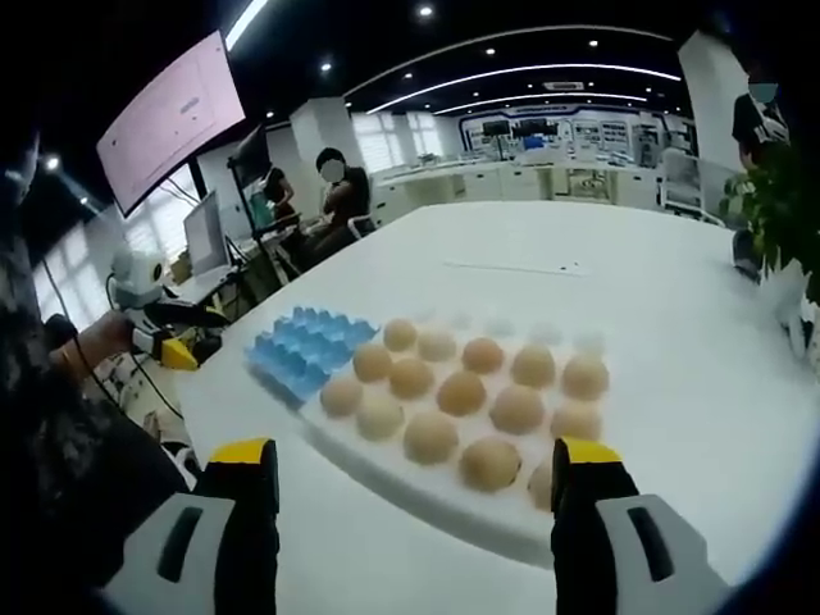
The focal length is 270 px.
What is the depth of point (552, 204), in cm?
81.8
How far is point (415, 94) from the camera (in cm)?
437.5
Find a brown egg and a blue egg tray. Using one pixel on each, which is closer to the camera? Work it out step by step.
Brown egg: pixel (463, 393), depth ≈ 22.8 cm
Blue egg tray: pixel (311, 342), depth ≈ 37.3 cm
Depths: 22.8 < 37.3
Closer to the camera: brown egg
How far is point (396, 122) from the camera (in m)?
5.537
